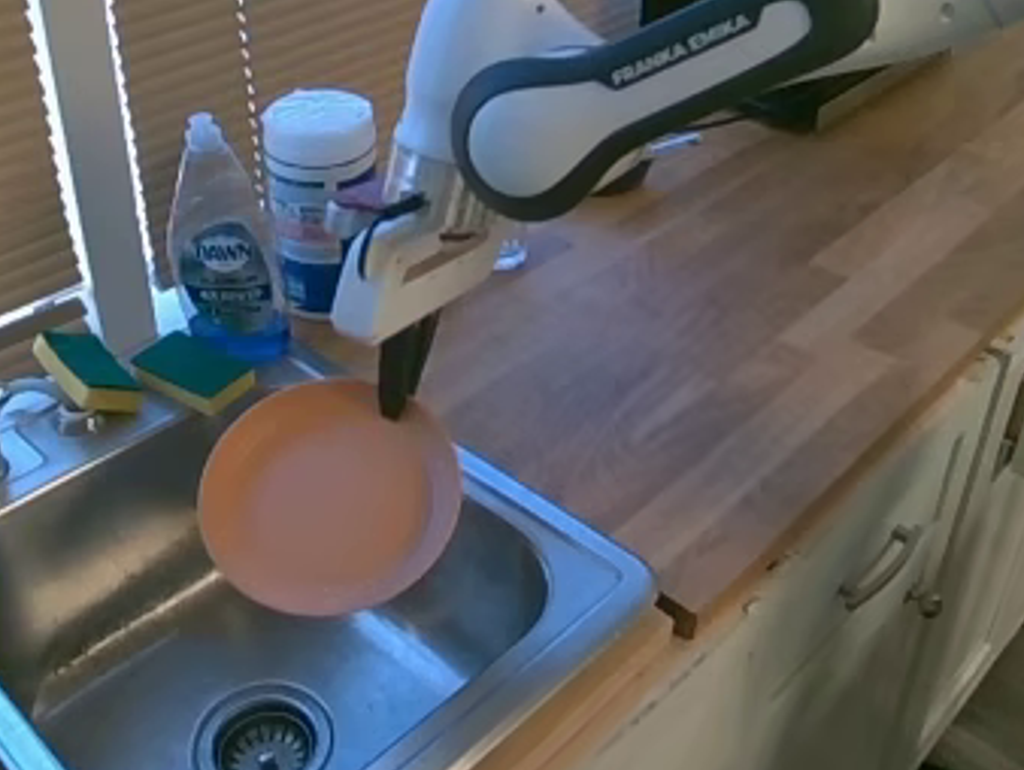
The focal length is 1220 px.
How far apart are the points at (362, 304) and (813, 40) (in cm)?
33.8
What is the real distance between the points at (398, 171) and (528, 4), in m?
0.148
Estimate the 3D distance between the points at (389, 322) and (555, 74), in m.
0.228
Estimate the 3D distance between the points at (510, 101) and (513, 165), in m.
0.038
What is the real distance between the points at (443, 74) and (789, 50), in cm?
24.1
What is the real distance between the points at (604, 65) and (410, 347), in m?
0.303
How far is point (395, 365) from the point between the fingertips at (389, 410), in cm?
5.0
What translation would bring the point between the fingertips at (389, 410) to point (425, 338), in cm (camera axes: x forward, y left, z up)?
-1.9, -2.9, 5.9
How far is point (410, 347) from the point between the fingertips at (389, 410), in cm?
6.9
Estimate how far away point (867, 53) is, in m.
0.690
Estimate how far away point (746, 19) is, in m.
0.678
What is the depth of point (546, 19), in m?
0.817
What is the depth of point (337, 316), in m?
0.839
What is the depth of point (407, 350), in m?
0.917
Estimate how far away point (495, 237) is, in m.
0.973
